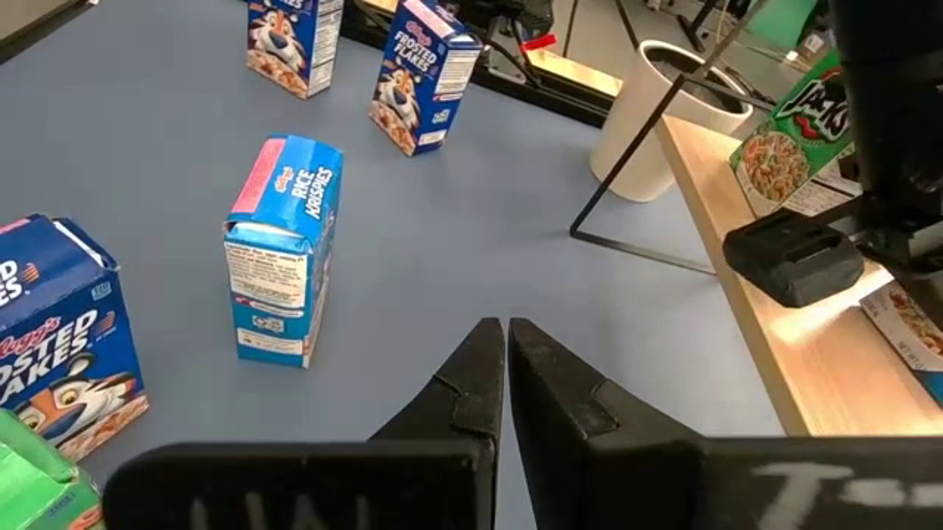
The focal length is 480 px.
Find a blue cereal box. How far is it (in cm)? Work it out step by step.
Pixel: (292, 24)
Opposite edges: (248, 49), (335, 49)
Size in the image = 335 - 248 = 87 px
Physical size: about 8.5 cm
Depth = focal length * physical size / size in the image = 480 * 8.5 / 87 = 46.9 cm
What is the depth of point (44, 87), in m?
0.377
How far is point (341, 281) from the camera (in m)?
0.353
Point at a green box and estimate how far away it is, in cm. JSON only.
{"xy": [50, 501], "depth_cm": 13.0}
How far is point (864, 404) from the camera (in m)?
0.233
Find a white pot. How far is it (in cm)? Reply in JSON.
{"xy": [643, 181], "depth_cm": 54.1}
